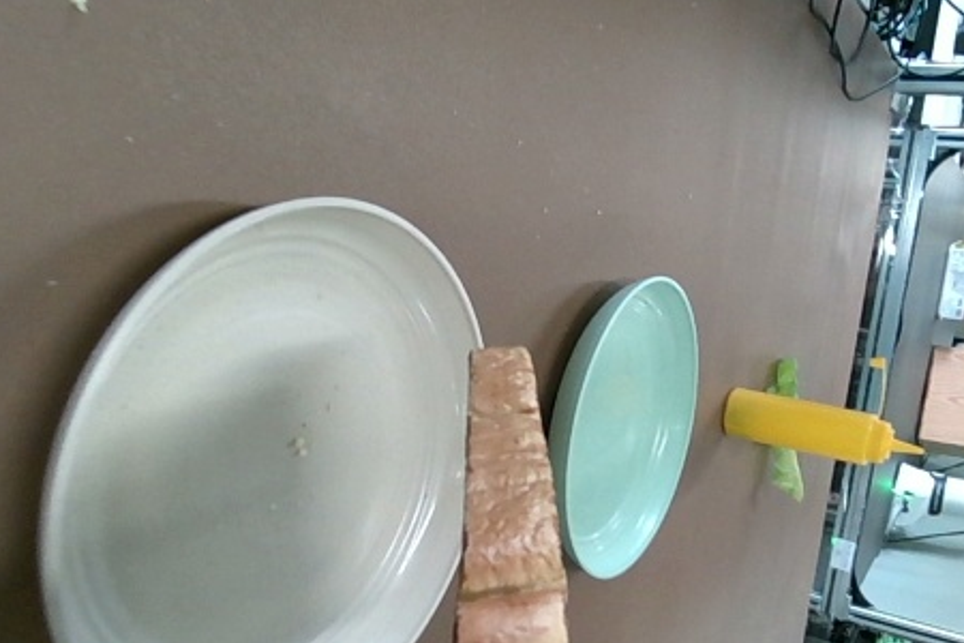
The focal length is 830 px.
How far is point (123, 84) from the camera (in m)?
0.231
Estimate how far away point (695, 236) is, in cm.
65.0
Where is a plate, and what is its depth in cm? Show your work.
Position in the image: (626, 397)
Edges: (591, 574), (650, 280)
Apparent size = √((650 - 591)² + (574 - 280)²) = 300 px
Real size ≈ 19.5 cm
Depth = focal length · real size / apparent size = 830 · 19.5 / 300 = 54.0 cm
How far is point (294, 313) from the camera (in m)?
0.293
